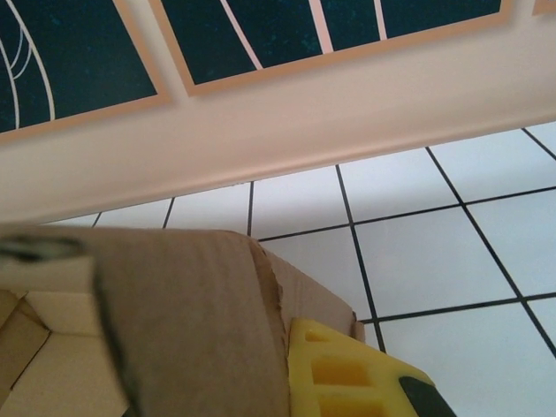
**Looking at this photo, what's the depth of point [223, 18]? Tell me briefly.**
Estimated at 0.333 metres.

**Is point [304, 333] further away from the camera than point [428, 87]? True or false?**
false

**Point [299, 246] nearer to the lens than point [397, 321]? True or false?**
false

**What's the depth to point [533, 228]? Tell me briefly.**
Looks like 0.276 metres.

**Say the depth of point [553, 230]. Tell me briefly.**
0.271 metres.

